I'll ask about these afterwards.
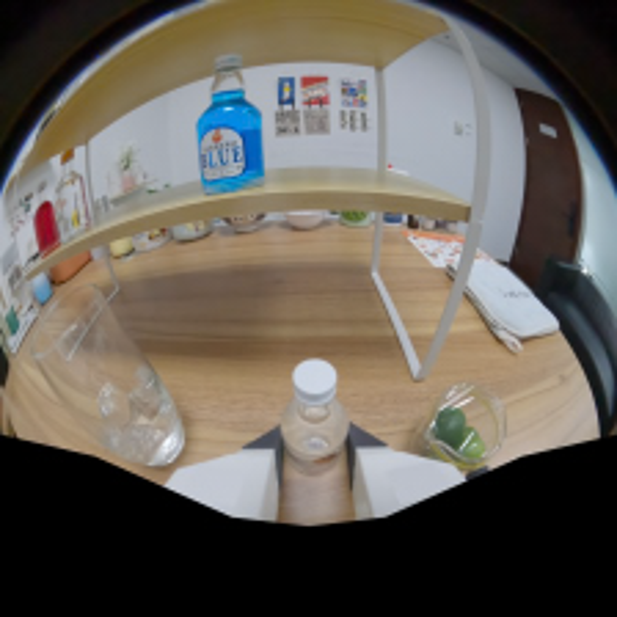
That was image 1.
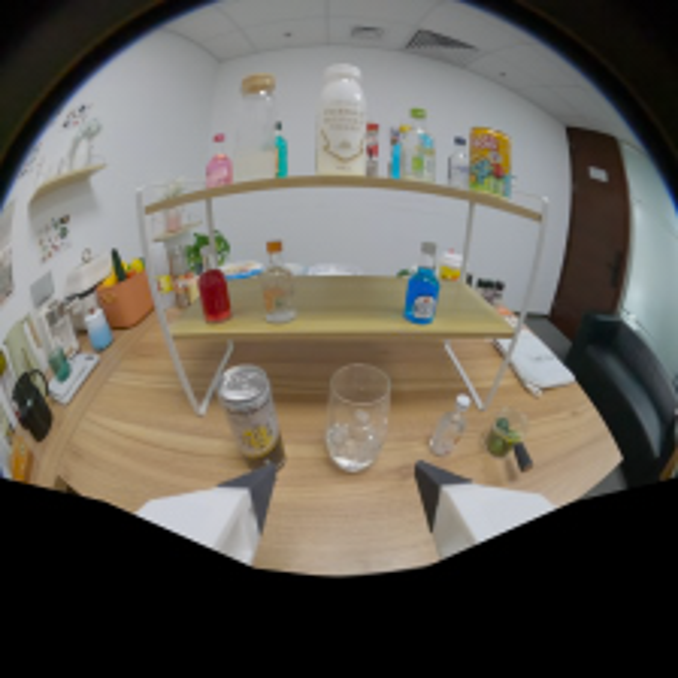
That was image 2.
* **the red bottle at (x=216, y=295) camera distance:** 0.30 metres
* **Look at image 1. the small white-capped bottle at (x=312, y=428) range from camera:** 0.11 metres
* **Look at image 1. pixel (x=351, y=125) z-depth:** 1.40 metres
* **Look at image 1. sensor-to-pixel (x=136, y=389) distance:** 0.10 metres
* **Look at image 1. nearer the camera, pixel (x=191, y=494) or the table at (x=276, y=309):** pixel (x=191, y=494)
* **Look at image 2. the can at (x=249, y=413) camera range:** 0.24 metres
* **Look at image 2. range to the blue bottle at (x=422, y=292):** 0.30 metres
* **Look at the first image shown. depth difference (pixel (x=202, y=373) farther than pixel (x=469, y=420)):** 0.10 metres
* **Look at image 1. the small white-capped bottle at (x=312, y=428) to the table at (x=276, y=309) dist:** 0.20 metres
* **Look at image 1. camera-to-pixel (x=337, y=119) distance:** 1.37 metres
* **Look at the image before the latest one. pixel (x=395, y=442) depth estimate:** 0.16 metres
